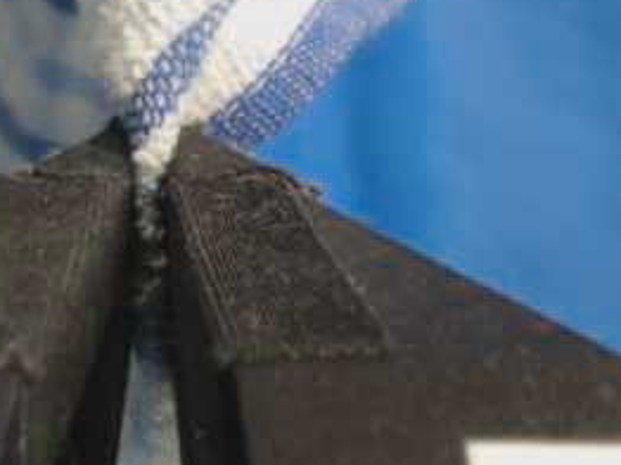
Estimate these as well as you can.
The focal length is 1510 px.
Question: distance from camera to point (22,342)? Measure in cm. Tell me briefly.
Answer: Estimated at 9.7cm.

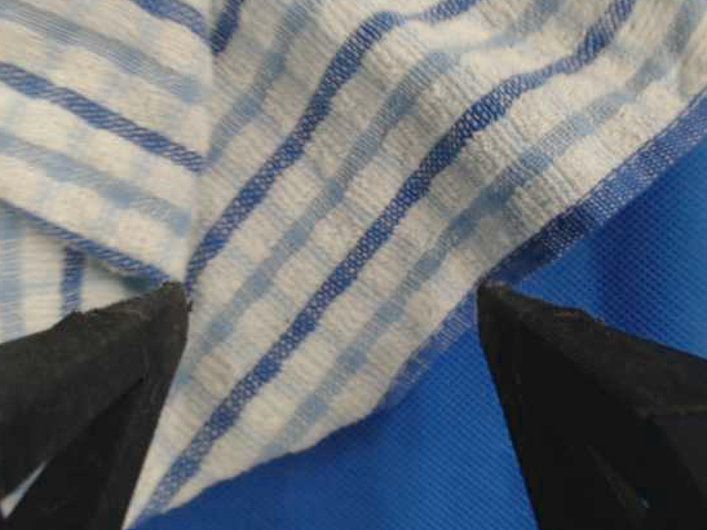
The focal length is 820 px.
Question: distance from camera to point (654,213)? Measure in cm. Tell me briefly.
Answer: Estimated at 19.7cm.

